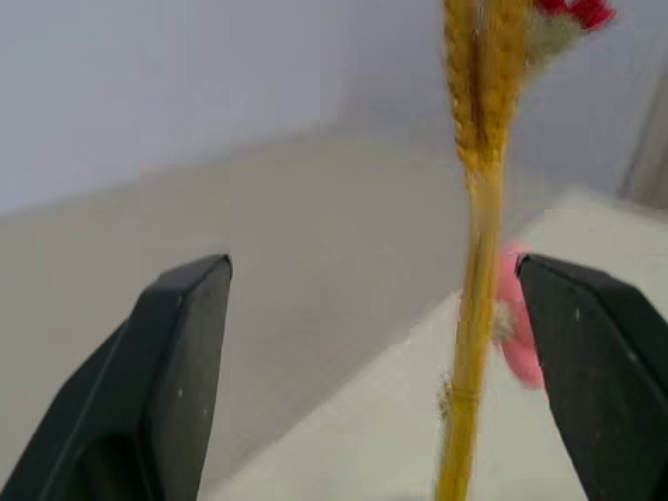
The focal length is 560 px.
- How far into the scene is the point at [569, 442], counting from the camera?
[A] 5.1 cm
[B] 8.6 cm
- B
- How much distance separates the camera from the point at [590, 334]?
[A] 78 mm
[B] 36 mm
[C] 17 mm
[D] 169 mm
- A
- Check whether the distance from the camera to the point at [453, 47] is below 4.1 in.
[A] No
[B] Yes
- A
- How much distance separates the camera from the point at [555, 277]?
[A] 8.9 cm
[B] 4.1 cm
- A
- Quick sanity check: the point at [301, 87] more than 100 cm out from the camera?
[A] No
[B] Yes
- A
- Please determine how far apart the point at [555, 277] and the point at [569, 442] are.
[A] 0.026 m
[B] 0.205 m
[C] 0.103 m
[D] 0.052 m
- A
